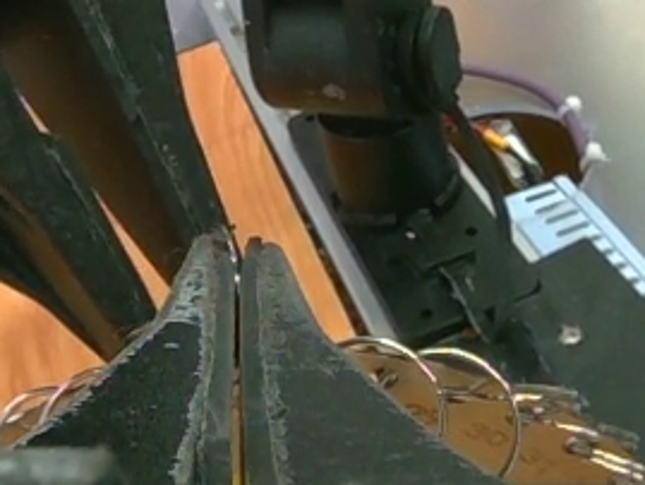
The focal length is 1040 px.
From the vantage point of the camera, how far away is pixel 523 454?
403mm

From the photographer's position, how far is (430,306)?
0.489 metres

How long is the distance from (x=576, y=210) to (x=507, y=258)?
5.3 cm

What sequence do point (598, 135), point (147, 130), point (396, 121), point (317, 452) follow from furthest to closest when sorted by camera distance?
point (598, 135) > point (396, 121) > point (147, 130) > point (317, 452)

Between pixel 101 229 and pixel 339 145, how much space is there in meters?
0.357

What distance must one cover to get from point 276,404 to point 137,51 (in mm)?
82

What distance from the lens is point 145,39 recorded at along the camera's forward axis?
0.156 m

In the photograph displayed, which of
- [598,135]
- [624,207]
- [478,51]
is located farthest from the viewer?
[478,51]

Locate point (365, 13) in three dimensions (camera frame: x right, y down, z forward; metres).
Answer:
(0.018, -0.097, 0.432)

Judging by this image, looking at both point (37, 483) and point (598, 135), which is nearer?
point (37, 483)

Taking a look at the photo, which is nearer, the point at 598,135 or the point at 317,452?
the point at 317,452

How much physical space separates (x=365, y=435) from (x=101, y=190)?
11.0 cm

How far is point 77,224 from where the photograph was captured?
154 millimetres

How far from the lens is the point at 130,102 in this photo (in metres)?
0.156

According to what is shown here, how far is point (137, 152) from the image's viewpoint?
16.1 centimetres

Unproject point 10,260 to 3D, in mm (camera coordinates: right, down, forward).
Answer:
(-54, 3, 176)

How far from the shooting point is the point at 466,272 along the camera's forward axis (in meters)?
0.496

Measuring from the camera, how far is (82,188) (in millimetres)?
153

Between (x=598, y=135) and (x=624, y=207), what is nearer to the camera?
(x=624, y=207)

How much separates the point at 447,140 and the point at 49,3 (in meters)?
0.408

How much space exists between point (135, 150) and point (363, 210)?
1.219ft

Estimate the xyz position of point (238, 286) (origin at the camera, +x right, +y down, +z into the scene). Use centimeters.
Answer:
(-1.0, 0.5, 12.4)

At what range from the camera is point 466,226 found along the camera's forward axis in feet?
1.709
